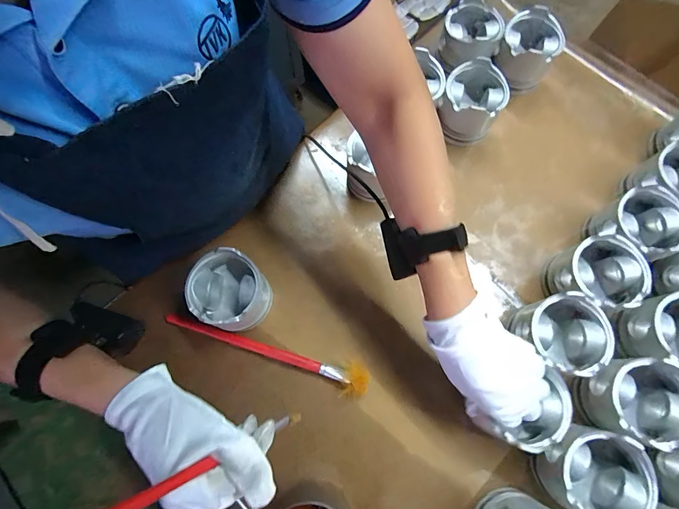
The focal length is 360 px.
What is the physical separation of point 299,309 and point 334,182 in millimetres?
211

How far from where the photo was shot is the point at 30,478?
120.7cm

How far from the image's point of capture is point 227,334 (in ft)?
1.56

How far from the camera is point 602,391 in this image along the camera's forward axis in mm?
420

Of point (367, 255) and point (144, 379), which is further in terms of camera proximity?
point (367, 255)

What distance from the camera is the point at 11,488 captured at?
1.14 metres

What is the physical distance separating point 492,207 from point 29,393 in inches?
22.68

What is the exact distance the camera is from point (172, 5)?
0.19 metres

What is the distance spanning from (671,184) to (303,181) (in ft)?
1.67

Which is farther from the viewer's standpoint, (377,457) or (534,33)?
(534,33)

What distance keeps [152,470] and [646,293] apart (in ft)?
1.82

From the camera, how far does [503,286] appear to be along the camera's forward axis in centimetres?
51.0

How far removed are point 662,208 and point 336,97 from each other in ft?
1.53

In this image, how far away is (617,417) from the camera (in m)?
0.40

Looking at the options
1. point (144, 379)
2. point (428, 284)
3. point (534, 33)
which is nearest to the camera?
point (144, 379)

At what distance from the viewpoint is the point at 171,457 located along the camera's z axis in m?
0.27

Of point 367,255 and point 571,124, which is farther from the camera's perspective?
point 571,124

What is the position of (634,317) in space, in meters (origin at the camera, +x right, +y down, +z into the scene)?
(0.366, 0.079, 0.444)

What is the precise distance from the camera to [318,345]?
485mm

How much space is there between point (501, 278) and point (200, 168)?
1.396 ft

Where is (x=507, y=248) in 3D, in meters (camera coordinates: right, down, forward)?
(0.249, -0.009, 0.530)

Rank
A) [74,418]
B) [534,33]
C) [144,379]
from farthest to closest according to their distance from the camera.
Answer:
[74,418]
[534,33]
[144,379]

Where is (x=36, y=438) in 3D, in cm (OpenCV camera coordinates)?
(-111.4, 67.9, 131.6)
